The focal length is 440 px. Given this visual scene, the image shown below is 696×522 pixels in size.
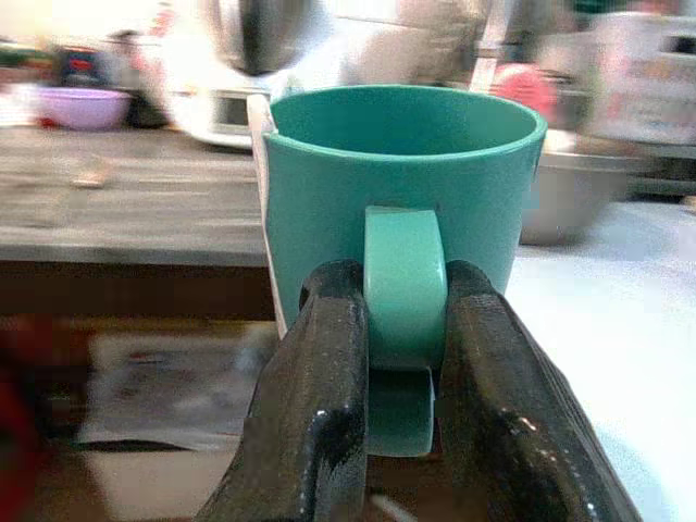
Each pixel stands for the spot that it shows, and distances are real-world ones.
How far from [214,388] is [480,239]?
85.5cm

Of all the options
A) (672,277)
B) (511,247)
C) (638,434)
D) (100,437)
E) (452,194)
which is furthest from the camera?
(100,437)

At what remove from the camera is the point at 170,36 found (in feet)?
2.54

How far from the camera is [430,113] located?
164mm

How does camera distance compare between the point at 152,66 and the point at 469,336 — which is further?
the point at 152,66

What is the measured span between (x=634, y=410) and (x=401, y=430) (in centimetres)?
22.5

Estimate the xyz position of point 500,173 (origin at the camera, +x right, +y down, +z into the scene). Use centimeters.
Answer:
(3.3, -1.8, 9.7)

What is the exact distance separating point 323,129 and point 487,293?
0.11m

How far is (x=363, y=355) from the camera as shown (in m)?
0.06

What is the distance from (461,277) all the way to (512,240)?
0.04 meters

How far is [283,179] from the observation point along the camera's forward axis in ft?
0.34

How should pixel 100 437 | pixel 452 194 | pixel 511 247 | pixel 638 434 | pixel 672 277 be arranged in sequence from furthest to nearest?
pixel 100 437 → pixel 672 277 → pixel 638 434 → pixel 511 247 → pixel 452 194

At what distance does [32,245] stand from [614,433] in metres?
0.45

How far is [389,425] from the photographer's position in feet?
0.29

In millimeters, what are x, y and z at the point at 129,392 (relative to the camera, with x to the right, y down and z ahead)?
(-422, 264, 852)

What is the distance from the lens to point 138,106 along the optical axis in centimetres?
87.2

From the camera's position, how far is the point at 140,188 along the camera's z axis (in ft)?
1.74

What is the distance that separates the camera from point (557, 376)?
0.06 m

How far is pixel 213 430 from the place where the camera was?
2.631 feet

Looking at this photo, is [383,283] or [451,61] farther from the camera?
[451,61]

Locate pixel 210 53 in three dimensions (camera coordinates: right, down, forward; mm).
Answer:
(-241, -352, 772)

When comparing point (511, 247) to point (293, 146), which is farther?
point (511, 247)

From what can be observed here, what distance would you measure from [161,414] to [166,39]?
674 mm
